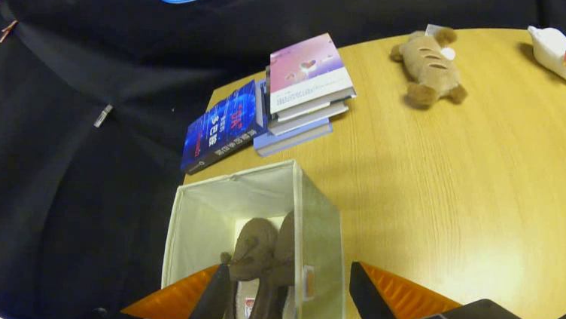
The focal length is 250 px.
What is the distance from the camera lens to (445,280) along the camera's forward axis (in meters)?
0.248

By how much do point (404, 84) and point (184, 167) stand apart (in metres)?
0.573

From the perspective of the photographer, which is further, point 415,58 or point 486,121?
point 415,58

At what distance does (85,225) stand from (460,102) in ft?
3.676

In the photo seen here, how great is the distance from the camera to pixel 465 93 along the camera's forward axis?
35.1 centimetres

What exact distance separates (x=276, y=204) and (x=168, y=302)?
284mm

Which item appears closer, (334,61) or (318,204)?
(318,204)

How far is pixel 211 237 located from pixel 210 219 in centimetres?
3.6

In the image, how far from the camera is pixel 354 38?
0.626 m

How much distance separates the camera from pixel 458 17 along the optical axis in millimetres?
457

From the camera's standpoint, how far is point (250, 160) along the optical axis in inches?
21.37

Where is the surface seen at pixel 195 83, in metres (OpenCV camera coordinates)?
(-0.336, -0.336, 0.867)

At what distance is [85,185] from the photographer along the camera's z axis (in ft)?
2.204

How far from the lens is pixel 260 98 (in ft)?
1.745

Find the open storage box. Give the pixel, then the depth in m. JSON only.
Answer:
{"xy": [322, 231], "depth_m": 0.276}

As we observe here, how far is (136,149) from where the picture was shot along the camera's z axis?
895 mm

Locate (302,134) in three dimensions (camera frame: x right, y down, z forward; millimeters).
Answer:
(38, -57, 485)

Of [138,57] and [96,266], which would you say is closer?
[96,266]
